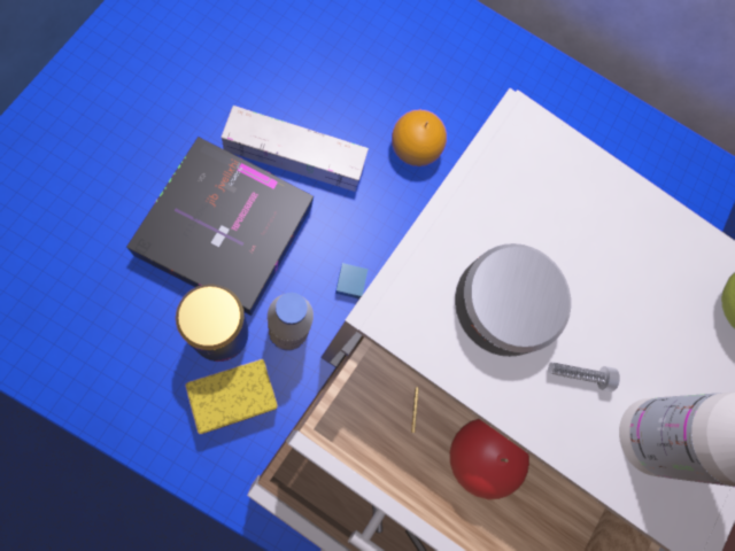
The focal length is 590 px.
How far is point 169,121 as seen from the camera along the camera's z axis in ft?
2.477

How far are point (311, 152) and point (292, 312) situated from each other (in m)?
0.249

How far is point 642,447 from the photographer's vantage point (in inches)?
17.29

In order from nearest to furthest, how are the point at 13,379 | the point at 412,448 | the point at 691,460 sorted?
the point at 691,460, the point at 412,448, the point at 13,379

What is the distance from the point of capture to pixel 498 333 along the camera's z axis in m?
0.437

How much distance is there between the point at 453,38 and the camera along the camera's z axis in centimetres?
84.9

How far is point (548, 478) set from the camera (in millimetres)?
575

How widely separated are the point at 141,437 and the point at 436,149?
0.486m

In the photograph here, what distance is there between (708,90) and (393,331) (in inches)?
27.36

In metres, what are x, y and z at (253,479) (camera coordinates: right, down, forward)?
(-0.129, 0.229, 0.667)

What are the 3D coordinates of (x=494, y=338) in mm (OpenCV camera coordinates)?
(94, 46, 437)

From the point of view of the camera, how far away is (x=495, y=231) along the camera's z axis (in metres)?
0.495

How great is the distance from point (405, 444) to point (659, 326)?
24.8 cm

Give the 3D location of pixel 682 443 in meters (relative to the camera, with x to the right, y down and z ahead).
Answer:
(0.210, 0.112, 0.395)

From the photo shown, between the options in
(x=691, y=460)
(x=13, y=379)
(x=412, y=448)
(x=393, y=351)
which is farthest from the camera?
(x=13, y=379)

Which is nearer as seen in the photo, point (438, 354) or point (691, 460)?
point (691, 460)

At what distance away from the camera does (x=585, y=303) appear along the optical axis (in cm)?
49.2

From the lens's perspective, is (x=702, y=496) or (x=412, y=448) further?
(x=412, y=448)

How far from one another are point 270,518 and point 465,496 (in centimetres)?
23.3

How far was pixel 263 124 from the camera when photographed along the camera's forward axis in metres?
0.732

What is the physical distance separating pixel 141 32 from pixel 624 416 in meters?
0.729

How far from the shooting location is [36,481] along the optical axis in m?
1.340

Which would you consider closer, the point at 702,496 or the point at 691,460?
the point at 691,460
